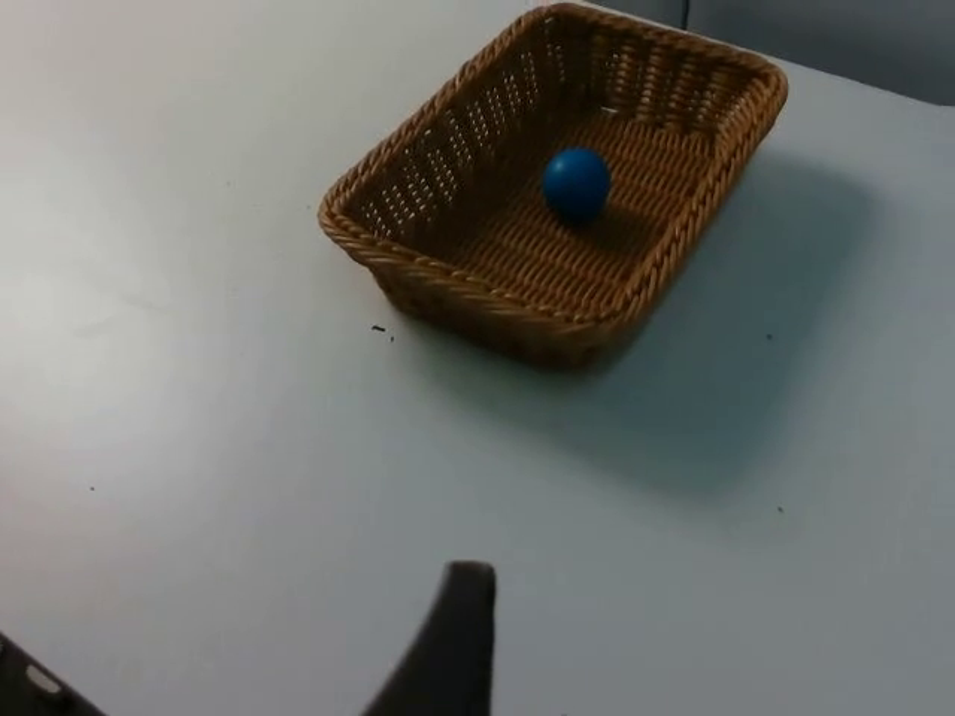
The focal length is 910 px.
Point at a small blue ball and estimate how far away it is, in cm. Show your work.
Pixel: (575, 175)
Edge pixels: (576, 148), (576, 224)
Span in the image = 224 - 148 = 76 px
Actual span ~ 4.7 cm
Depth = focal length * actual span / span in the image = 910 * 4.7 / 76 = 56.3 cm
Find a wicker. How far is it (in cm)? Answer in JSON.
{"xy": [442, 212], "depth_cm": 58.7}
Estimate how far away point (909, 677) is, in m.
0.396
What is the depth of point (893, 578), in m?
0.427
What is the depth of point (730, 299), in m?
0.549
